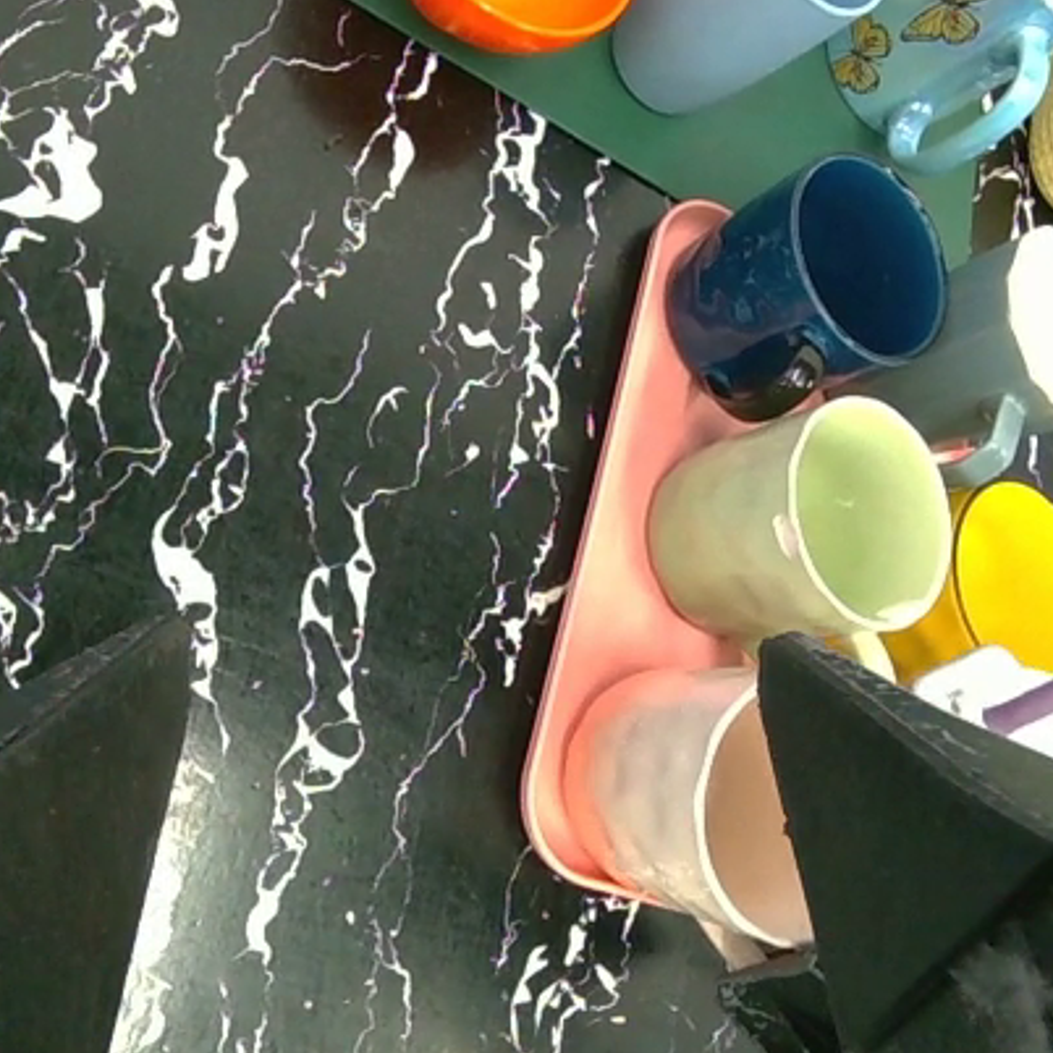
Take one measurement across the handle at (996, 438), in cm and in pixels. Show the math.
Physical size: about 4.2 cm
Opposite edges: (960, 486), (1022, 405)
Size in the image = sqrt((1022 - 960)^2 + (486 - 405)^2) = 102 px
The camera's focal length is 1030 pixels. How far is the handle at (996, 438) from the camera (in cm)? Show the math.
Distance from the camera = focal length * physical size / size in the image = 1030 * 4.2 / 102 = 42.4 cm
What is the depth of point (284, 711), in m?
0.347
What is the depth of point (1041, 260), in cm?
41.3
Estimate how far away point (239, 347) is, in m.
0.361
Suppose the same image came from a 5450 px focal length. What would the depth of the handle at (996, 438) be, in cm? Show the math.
Distance from the camera = focal length * physical size / size in the image = 5450 * 4.2 / 102 = 224.4 cm
